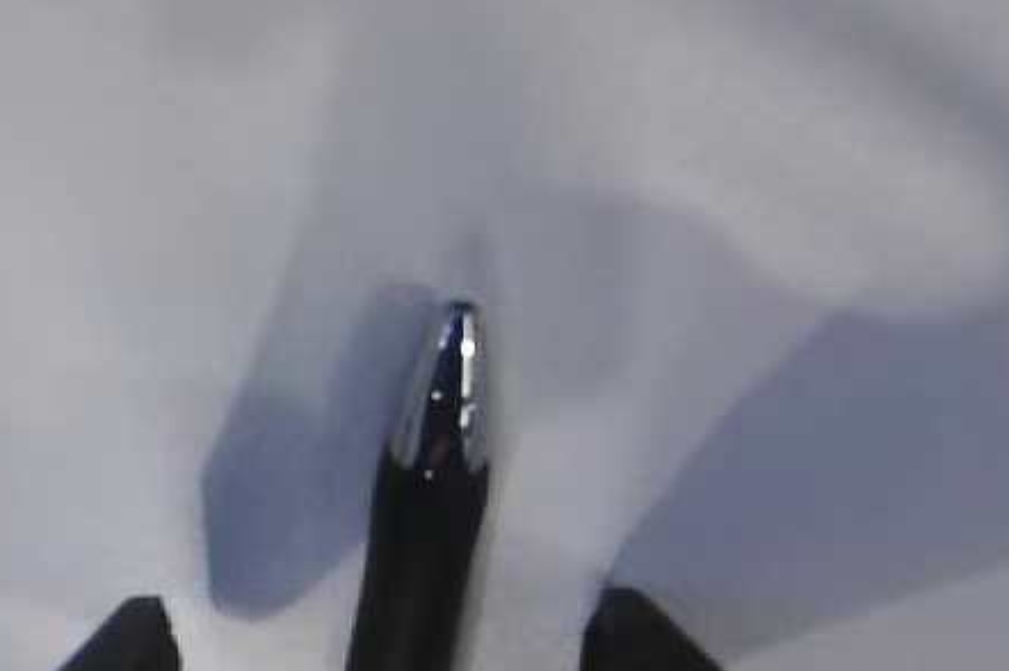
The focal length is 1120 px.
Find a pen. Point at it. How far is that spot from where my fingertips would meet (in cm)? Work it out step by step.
Where the fingertips would meet: pixel (370, 624), depth ≈ 12.1 cm
Pen: pixel (430, 491), depth ≈ 10.9 cm
Forward = object depth − fingertip depth = 10.9 − 12.1 = -1.2 cm
Right of the fingertips ≈ 0.6 cm
Down from the fingertips ≈ -1.6 cm
Distance = √(forward² + right² + down²) = √((-1.2)² + 0.6² + (-1.6)²) = 2.1 cm
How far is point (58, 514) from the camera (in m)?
0.13
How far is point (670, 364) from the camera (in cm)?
10.9
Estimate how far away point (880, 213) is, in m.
0.10
